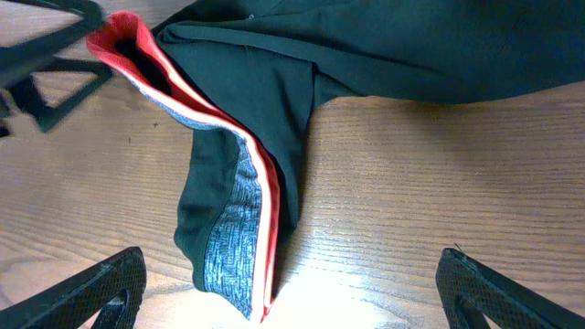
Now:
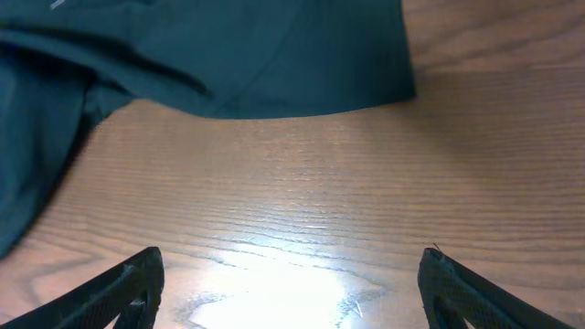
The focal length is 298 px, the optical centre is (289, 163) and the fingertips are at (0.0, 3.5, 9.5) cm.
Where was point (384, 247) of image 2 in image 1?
[409, 279]
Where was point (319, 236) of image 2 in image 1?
[344, 265]
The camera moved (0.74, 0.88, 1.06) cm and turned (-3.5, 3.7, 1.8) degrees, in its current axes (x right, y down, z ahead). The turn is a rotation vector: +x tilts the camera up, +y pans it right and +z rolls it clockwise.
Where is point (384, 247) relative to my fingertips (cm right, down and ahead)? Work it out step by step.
In image 1: (409, 279)
Lens distortion: small
Corrected for the turn = (409, 279) rotated by (3.5, -3.7, -1.8) degrees = (388, 253)
Disparity in y = 253 - 247 = 6 px, too small to triangulate
Depth: about 24.2 cm
Right of the camera = (x - centre x) * depth / focal length = (384 - 289) * 24.2 / 298 = 7.7 cm
Down from the camera = (y - centre y) * depth / focal length = (247 - 163) * 24.2 / 298 = 6.8 cm
From the fingertips = (right, down, depth) - fingertips = (7.7, 6.8, 24.2) - (0.0, 3.5, 9.5) = (7.7, 3.3, 14.7) cm
Would closing now pinch that exact spot? no
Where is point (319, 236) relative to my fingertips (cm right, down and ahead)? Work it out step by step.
In image 1: (344, 265)
Lens distortion: small
Corrected for the turn = (344, 265) rotated by (3.5, -3.7, -1.8) degrees = (326, 243)
Disparity in x = 326 - 319 = 7 px, too small to triangulate
Depth: about 25.4 cm
Right of the camera = (x - centre x) * depth / focal length = (319 - 289) * 25.4 / 298 = 2.6 cm
Down from the camera = (y - centre y) * depth / focal length = (236 - 163) * 25.4 / 298 = 6.2 cm
From the fingertips = (right, down, depth) - fingertips = (2.6, 6.2, 25.4) - (0.0, 3.5, 9.5) = (2.6, 2.7, 15.9) cm
Would closing now pinch that exact spot? no
